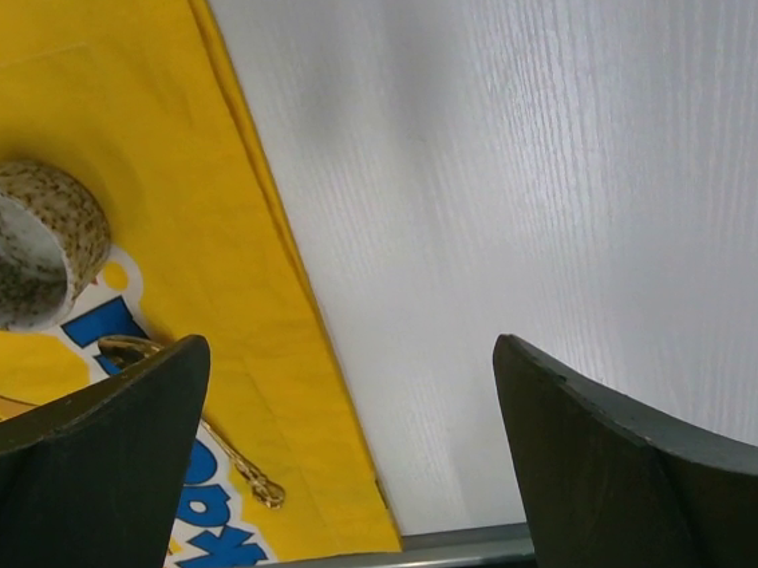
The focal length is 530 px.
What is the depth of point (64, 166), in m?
0.232
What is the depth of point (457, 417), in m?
0.294
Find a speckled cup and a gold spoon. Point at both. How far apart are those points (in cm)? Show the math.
Speckled cup: pixel (22, 233), depth: about 24.7 cm
Gold spoon: pixel (123, 350), depth: about 26.2 cm
Offset across the image: about 7.1 cm
Depth offset = 26.2 - 24.7 = 1.5 cm
Distance = sqrt(offset across the image^2 + depth offset^2) = sqrt(7.1^2 + 1.5^2) = 7.3 cm
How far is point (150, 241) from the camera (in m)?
0.248
